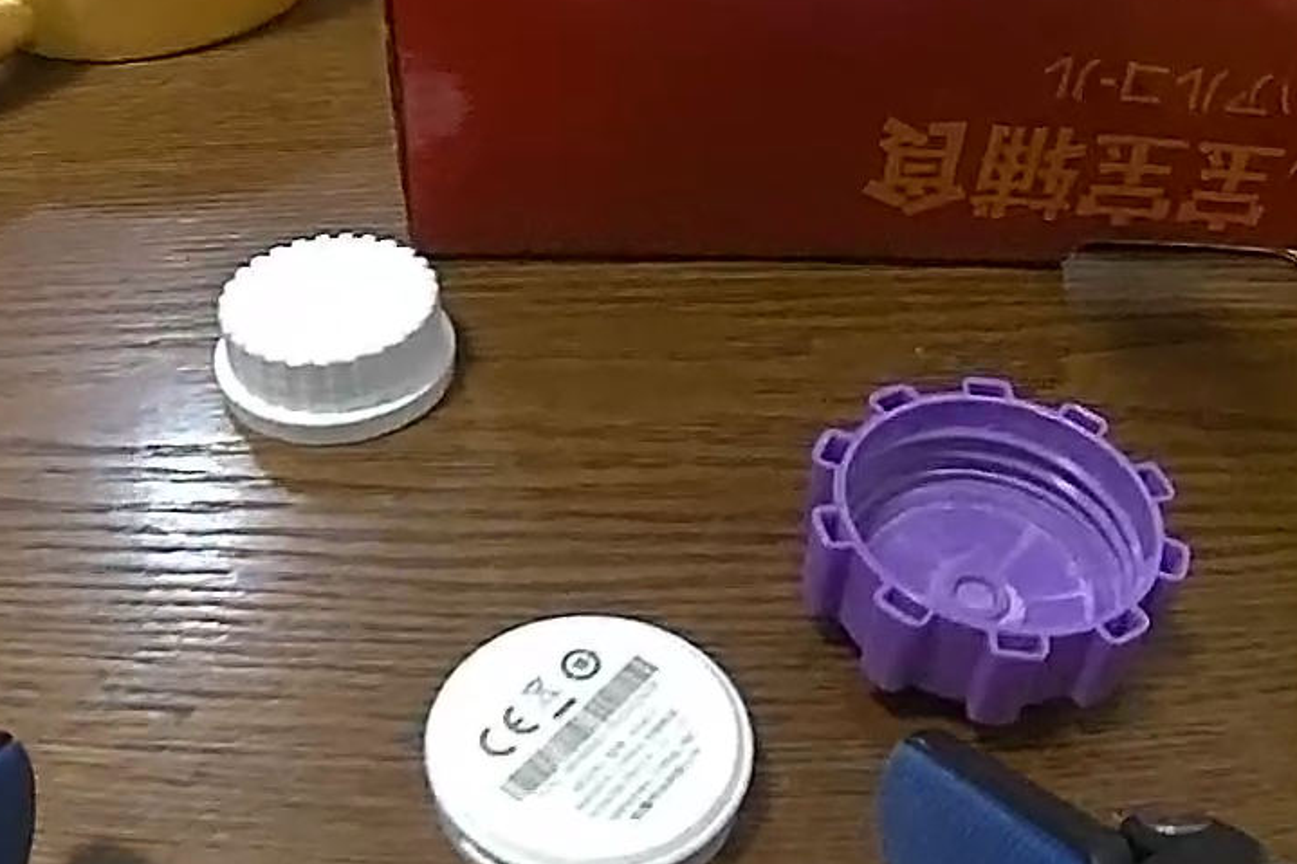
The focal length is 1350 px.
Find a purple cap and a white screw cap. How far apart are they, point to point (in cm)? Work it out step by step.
Purple cap: pixel (991, 556), depth ≈ 18.1 cm
White screw cap: pixel (340, 343), depth ≈ 21.6 cm
Difference across the image ≈ 10.0 cm
Depth difference = 21.6 − 18.1 = 3.5 cm
Distance = √(difference across the image² + depth difference²) = √(10.0² + 3.5²) = 10.6 cm
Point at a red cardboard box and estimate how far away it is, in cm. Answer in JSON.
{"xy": [601, 83], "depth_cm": 23.0}
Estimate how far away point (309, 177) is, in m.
0.290
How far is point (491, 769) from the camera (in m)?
0.160
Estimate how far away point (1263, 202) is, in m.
0.233
